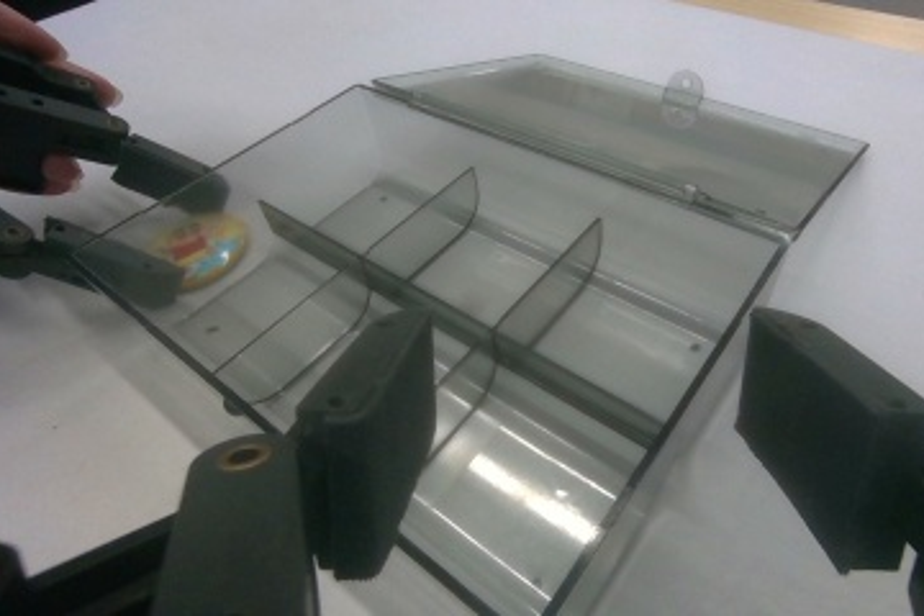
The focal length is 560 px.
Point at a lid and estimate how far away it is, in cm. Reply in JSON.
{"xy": [727, 160], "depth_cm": 25.3}
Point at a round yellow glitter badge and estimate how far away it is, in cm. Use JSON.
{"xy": [204, 245], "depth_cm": 20.5}
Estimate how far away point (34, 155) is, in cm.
21.4
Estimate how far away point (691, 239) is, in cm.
17.6
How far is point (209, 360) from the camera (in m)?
0.20
